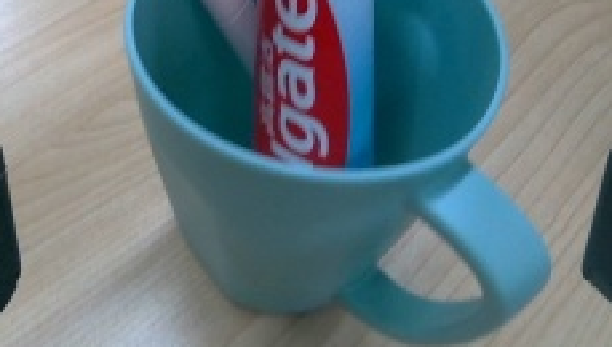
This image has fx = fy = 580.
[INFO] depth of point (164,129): 12 cm
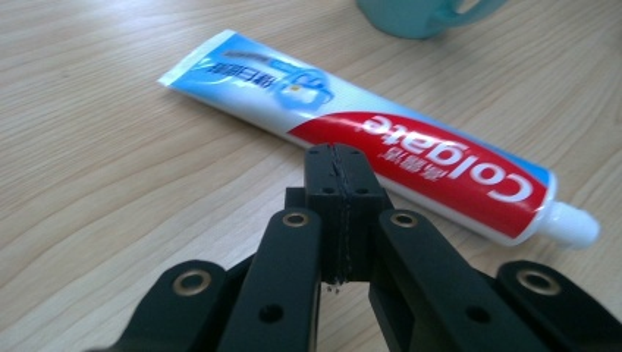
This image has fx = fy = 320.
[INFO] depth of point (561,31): 24 cm
